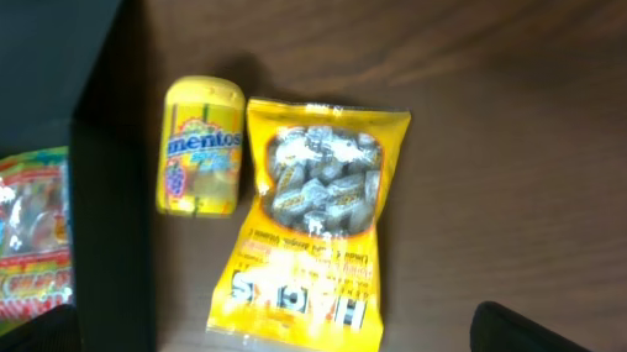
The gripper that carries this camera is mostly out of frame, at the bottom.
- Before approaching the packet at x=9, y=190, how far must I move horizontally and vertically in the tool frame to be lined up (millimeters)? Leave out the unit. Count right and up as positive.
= -227, -73
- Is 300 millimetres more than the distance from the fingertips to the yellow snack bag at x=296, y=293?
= yes
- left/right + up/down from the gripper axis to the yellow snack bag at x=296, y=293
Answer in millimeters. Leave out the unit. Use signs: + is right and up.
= 16, -98
